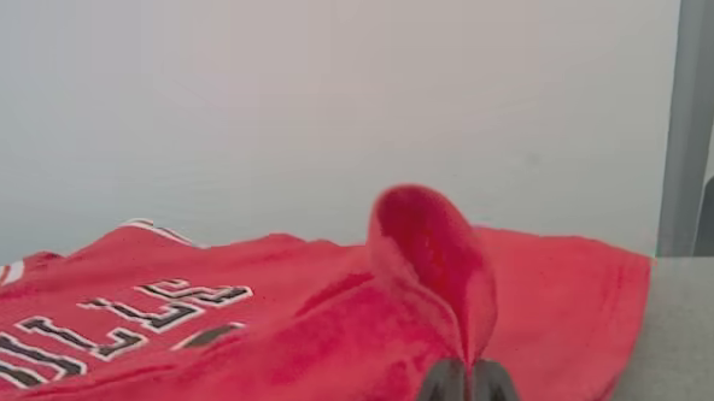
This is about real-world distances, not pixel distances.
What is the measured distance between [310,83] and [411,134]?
0.088m

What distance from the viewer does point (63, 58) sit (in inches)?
22.30

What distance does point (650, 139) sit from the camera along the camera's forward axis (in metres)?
0.444

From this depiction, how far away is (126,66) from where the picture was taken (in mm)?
552

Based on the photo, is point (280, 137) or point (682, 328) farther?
point (280, 137)

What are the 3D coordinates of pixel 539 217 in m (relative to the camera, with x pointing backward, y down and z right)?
(-0.505, 0.012, 0.157)

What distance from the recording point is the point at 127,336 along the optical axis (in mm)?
307

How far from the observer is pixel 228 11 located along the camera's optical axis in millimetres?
498

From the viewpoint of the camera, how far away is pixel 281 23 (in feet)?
1.603

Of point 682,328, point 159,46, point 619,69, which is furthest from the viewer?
point 159,46

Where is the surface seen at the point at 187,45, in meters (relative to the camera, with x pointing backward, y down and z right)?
(-0.524, -0.118, -0.128)

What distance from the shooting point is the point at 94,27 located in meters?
0.542

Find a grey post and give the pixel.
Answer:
(697,47)

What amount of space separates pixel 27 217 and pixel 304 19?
39.3 centimetres

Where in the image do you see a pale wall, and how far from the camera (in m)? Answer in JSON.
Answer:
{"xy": [173, 23], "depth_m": 0.518}

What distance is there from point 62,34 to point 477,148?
34.7cm

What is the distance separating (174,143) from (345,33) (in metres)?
0.198

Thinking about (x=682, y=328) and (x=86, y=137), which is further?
(x=86, y=137)

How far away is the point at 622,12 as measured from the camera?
0.410 metres
